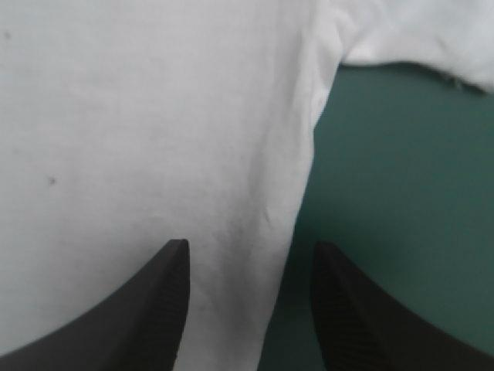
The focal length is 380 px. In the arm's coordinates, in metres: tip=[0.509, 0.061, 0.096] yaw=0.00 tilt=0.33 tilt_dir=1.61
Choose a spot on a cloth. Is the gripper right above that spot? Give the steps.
Cloth: pixel (158, 119)
Where the gripper would land: (250, 255)
Error right in the picture ≈ -0.034 m
Error up in the picture ≈ 0.049 m
Picture right, in the arm's axes = (cos(yaw), sin(yaw)) = (cos(0.00), sin(0.00)) = (1.000, 0.000)
Picture up, in the arm's axes = (-sin(yaw), cos(yaw)) = (0.000, 1.000)
Move = error right × picture right + error up × picture up = -0.034 × (1.000, 0.000) + 0.049 × (0.000, 1.000) = (-0.034, 0.049) m
Goal = tip + move = (0.509, 0.061) + (-0.034, 0.049) = (0.475, 0.110) m
Length of the move = √((-0.034)² + 0.049²) = 0.060 m
Lined up (within 0.02 m)? 0.060 ≥ 0.02, so no
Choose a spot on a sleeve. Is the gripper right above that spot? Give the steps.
Sleeve: pixel (443, 35)
Where the gripper would land: (250, 255)
Error right in the picture ≈ 0.067 m
Error up in the picture ≈ 0.080 m
Picture right, in the arm's axes = (cos(yaw), sin(yaw)) = (cos(0.00), sin(0.00)) = (1.000, 0.000)
Picture up, in the arm's axes = (-sin(yaw), cos(yaw)) = (0.000, 1.000)
Move = error right × picture right + error up × picture up = 0.067 × (1.000, 0.000) + 0.080 × (0.000, 1.000) = (0.067, 0.080) m
Goal = tip + move = (0.509, 0.061) + (0.067, 0.080) = (0.576, 0.141) m
Length of the move = √(0.067² + 0.080²) = 0.104 m
Lined up (within 0.02 m)? 0.104 ≥ 0.02, so no
